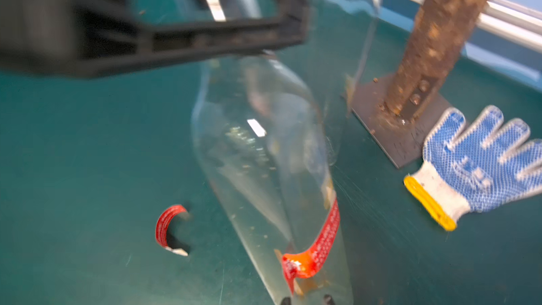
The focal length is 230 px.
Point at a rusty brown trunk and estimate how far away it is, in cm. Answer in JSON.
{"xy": [446, 17], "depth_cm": 21.3}
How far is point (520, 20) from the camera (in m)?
0.318
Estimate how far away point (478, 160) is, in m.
0.314
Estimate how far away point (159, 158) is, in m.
0.307
